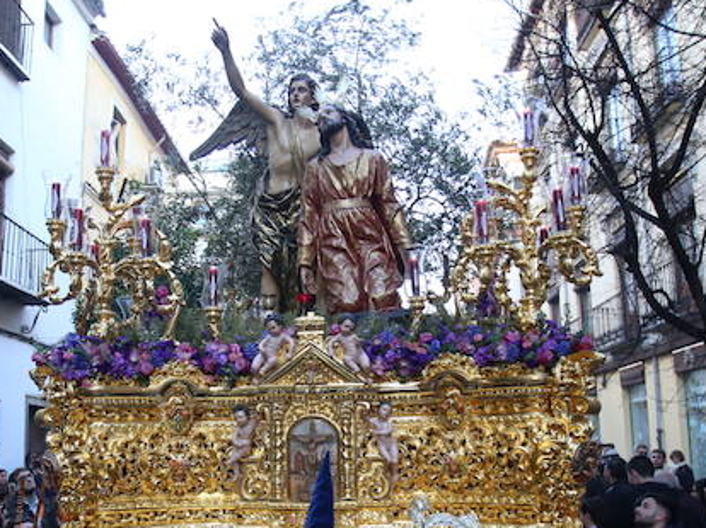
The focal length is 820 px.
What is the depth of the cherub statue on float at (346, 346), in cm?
474.2
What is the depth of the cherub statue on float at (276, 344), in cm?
477.7
